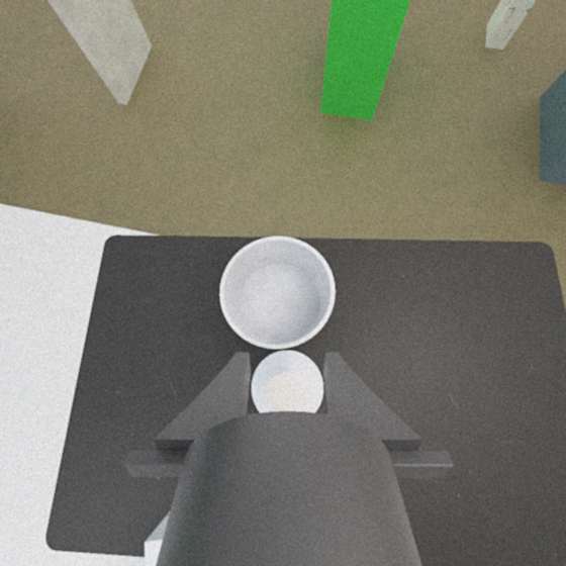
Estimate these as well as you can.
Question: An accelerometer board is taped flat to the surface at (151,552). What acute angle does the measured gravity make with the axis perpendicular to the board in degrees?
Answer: 1

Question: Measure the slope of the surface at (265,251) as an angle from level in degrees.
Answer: 85

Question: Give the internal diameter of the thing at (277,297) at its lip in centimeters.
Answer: 12.8

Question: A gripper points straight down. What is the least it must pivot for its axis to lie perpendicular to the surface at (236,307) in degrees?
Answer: 84

